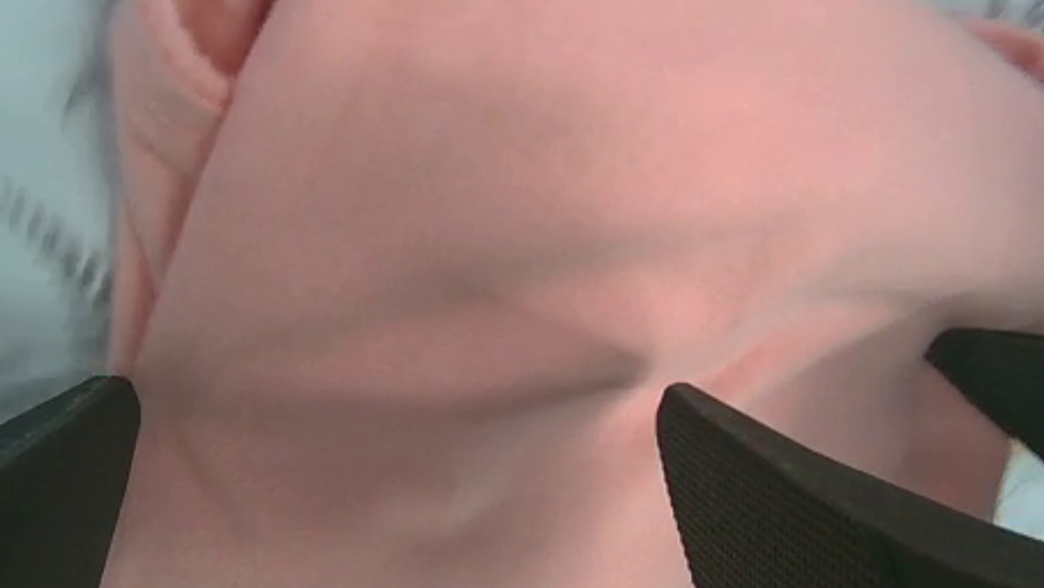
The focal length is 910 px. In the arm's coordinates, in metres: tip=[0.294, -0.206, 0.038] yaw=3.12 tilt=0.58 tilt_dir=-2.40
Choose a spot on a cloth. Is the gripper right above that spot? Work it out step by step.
Cloth: at (519, 130)
Where the gripper would land: (373, 384)
Offset right in the picture ≈ 0.024 m
Offset up in the picture ≈ 0.043 m
Picture right, in the arm's axes = (cos(yaw), sin(yaw)) = (cos(3.12), sin(3.12)) = (-1.000, 0.022)
Picture up, in the arm's axes = (-sin(yaw), cos(yaw)) = (-0.022, -1.000)
Move = offset right × picture right + offset up × picture up = 0.024 × (-1.000, 0.022) + 0.043 × (-0.022, -1.000) = (-0.025, -0.042) m
Goal = tip + move = (0.294, -0.206) + (-0.025, -0.042) = (0.269, -0.248) m
Length of the move = √((-0.025)² + (-0.042)²) = 0.049 m
Lined up (within 0.02 m)? 0.049 ≥ 0.02, so no
